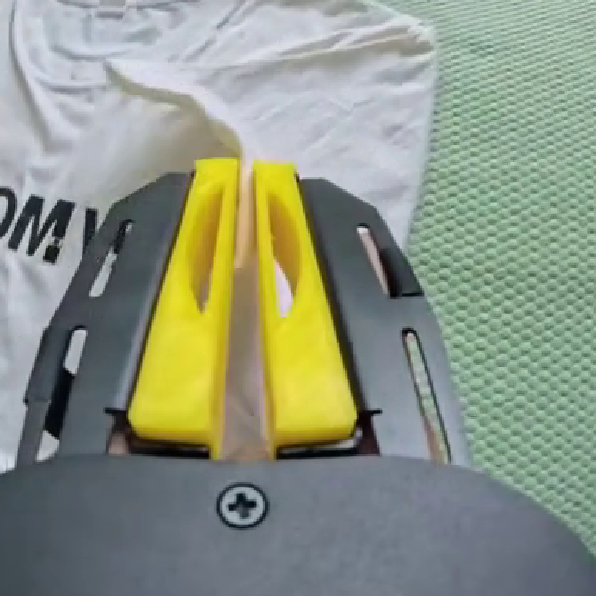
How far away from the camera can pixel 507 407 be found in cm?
21.8

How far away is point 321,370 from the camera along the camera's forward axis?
0.074 m

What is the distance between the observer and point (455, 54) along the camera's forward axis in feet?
0.850

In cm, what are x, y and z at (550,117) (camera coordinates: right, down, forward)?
(17.3, -10.9, 24.4)

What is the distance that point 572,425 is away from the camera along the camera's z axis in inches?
8.38

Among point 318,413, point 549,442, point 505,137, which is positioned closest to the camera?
point 318,413

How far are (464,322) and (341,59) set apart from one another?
18.8 centimetres

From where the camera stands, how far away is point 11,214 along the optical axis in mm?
254

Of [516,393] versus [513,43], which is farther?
[513,43]

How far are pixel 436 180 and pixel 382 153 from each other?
0.037m

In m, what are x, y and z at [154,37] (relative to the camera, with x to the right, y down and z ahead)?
(-0.107, -0.189, 0.266)

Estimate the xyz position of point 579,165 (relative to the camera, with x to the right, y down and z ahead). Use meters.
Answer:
(0.184, -0.073, 0.237)

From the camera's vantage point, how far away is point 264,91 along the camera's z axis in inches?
10.20

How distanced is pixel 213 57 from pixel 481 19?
0.209m

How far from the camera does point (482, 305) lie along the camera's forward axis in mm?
230

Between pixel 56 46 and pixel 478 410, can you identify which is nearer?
pixel 478 410

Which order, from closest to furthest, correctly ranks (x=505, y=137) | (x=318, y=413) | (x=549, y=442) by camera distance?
1. (x=318, y=413)
2. (x=549, y=442)
3. (x=505, y=137)

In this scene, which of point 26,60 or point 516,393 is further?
point 26,60

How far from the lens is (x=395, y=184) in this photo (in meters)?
0.244

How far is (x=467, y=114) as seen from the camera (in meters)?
0.251

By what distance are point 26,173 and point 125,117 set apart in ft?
0.276

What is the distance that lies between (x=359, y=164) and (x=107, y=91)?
0.612ft

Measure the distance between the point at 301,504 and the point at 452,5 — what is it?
1.141 feet
